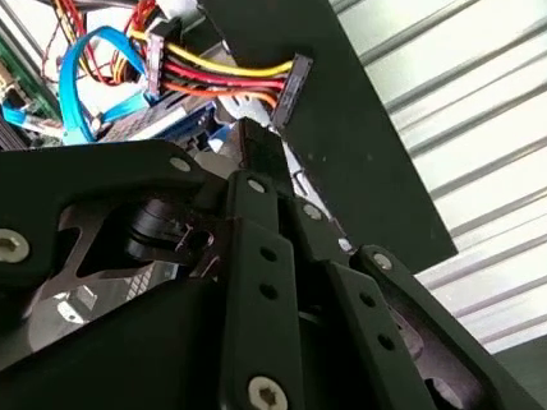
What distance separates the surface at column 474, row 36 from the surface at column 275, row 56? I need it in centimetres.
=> Roughly 22.3 cm in a straight line.
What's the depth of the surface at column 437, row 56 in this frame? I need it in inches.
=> 13.7 in from the camera.
